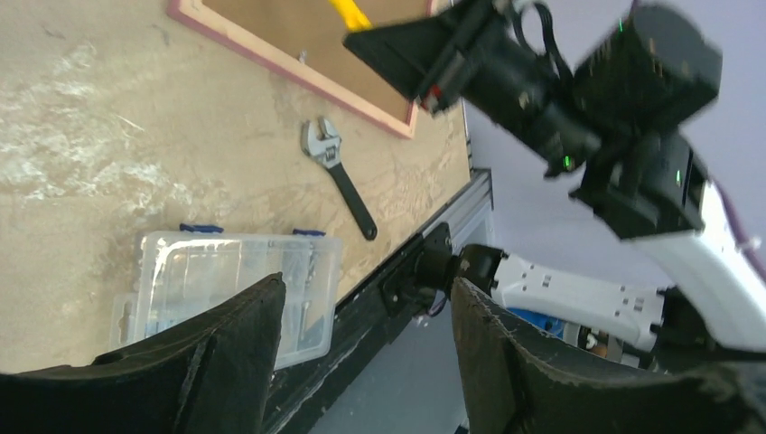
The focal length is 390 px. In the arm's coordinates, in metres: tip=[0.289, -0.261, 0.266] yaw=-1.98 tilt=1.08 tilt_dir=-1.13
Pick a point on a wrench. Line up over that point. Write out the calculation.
Wrench: at (320, 148)
Spot straight below the gripper: (127, 225)
Offset right in the image ~ 0.189 m
Offset up in the image ~ 0.069 m
Image right, in the arm's axes = (cos(yaw), sin(yaw)) = (cos(-1.98), sin(-1.98)) = (-0.398, -0.917)
Image up, in the arm's axes = (-sin(yaw), cos(yaw)) = (0.917, -0.398)
Move = offset right * image right + offset up * image up = 0.189 * (-0.398, -0.917) + 0.069 * (0.917, -0.398) = (-0.012, -0.201) m
Target = tip + move = (0.289, -0.261) + (-0.012, -0.201) = (0.277, -0.462) m
Length of the move = sqrt((-0.012)**2 + (-0.201)**2) = 0.201 m
Lined up to begin with (within 0.02 m)? 0.201 >= 0.02, so no
